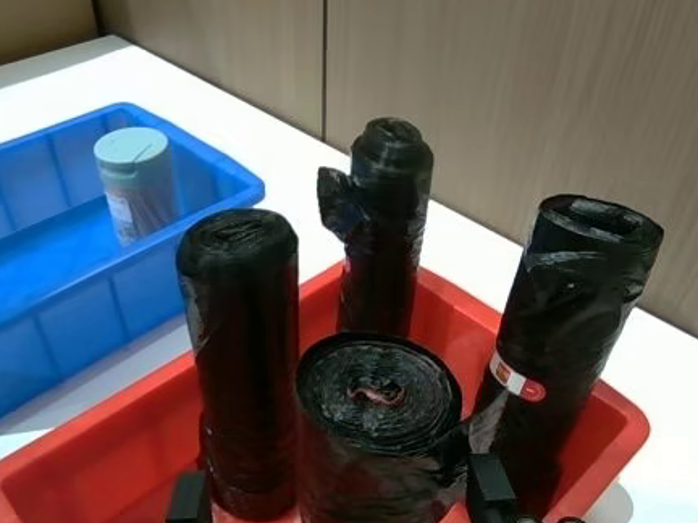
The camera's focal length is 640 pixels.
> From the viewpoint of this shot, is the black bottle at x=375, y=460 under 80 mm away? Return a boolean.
false
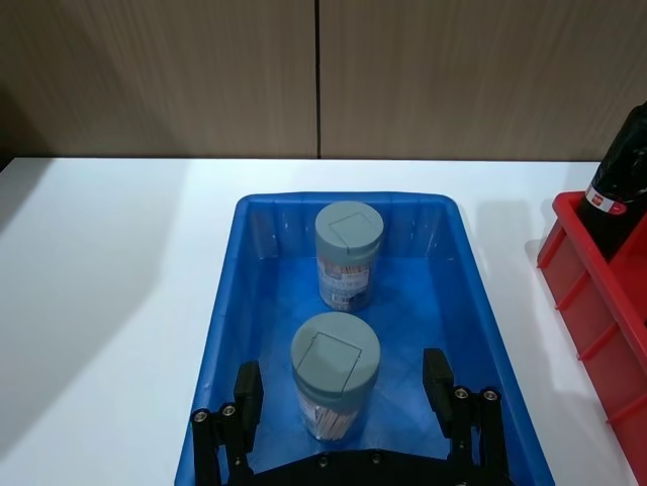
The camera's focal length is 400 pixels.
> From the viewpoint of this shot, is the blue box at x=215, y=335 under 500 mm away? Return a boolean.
true
